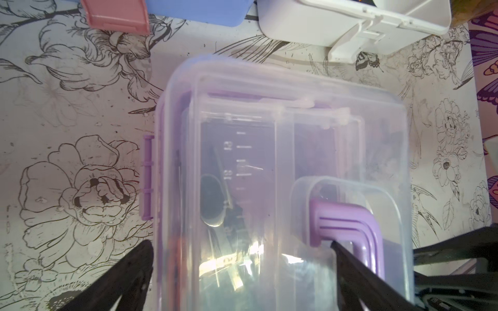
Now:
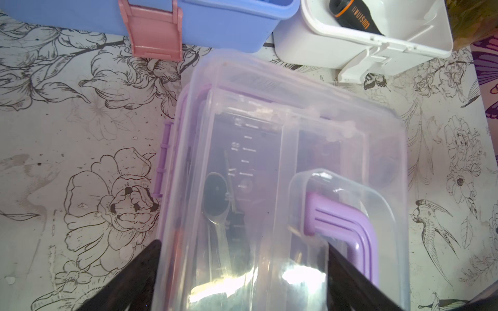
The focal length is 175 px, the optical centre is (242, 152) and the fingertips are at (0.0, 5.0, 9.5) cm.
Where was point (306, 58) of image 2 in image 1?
[294, 34]
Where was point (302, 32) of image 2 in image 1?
[288, 1]
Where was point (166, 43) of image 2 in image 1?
[130, 12]
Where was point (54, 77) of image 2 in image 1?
out of view
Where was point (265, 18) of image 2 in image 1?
out of view
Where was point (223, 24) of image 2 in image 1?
out of view
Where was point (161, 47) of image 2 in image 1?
[124, 17]
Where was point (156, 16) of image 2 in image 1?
out of view
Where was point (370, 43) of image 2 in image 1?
[362, 15]
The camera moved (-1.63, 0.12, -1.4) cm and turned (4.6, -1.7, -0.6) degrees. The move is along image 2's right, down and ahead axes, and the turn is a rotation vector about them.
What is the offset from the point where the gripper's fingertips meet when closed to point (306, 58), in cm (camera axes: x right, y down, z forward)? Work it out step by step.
In image 1: (294, 34)
Lens distortion: small
With the camera's turn undone = (294, 34) rotated by (-4.6, 1.7, 0.6) degrees = (298, 53)
Parallax in x = 298 - 306 = -8 px, too small to triangulate
Depth by eye ~ 23.7 cm
Right of the camera ~ 8.8 cm
Down from the camera ~ -12.0 cm
From the fingertips = (right, down, depth) - fingertips = (8.8, -12.0, 23.7) - (0.0, 5.0, 9.5) = (8.8, -17.0, 14.2) cm
Would closing now pinch that exact spot? no
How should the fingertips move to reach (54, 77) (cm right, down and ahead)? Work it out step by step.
In image 1: out of view, so can't triangulate
Depth by eye ~ 16.1 cm
Right of the camera ~ -17.3 cm
Down from the camera ~ -6.5 cm
From the fingertips = (right, down, depth) - fingertips = (-17.3, -6.5, 16.1) - (0.0, 5.0, 9.5) = (-17.3, -11.5, 6.6) cm
Would closing now pinch that exact spot? no
